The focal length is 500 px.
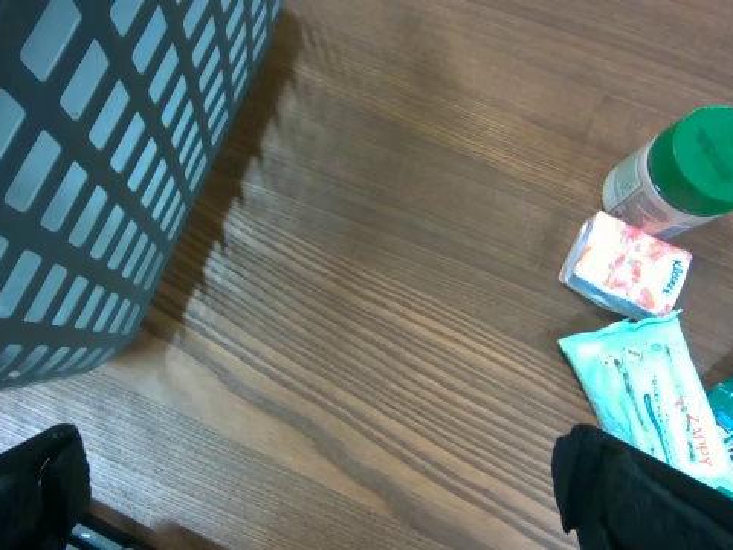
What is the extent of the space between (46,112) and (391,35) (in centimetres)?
34.0

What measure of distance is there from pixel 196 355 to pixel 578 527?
30.2 cm

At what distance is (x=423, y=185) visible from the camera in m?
0.394

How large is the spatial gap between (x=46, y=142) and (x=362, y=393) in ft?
0.846

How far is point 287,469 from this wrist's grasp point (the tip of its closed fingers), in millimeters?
266

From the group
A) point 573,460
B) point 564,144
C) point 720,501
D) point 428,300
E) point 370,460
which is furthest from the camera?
point 564,144

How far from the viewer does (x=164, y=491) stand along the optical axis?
326mm

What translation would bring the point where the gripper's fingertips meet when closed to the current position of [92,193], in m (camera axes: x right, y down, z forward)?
(-0.104, -0.067, 0.099)

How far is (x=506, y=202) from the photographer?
396 mm

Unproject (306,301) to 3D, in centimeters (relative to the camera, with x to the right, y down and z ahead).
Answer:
(-4.5, 2.0, 36.5)

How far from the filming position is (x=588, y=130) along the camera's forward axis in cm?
41.6

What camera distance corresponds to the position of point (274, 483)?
1.094 ft

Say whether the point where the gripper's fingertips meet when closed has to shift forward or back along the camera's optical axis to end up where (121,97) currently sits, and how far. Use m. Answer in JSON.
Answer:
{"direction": "forward", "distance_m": 0.093}

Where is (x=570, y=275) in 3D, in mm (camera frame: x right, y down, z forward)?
(145, 1, 366)

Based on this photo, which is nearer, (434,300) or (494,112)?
(434,300)

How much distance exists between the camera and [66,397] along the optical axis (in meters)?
0.335

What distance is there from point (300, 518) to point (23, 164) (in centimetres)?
27.8

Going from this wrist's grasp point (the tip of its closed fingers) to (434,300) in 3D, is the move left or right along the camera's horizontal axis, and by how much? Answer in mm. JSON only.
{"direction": "right", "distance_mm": 58}

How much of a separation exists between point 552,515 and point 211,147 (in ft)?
1.123

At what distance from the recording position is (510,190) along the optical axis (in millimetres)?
398

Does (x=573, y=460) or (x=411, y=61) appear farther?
(x=411, y=61)

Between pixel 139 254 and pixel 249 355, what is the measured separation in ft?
0.377

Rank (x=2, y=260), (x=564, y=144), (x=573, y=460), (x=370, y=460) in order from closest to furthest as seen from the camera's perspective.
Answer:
(x=573, y=460)
(x=2, y=260)
(x=370, y=460)
(x=564, y=144)

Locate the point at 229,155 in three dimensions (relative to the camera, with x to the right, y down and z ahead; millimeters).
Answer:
(-109, -96, 388)

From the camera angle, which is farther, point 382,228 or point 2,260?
point 382,228

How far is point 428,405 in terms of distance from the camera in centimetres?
35.4

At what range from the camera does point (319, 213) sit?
0.382 meters
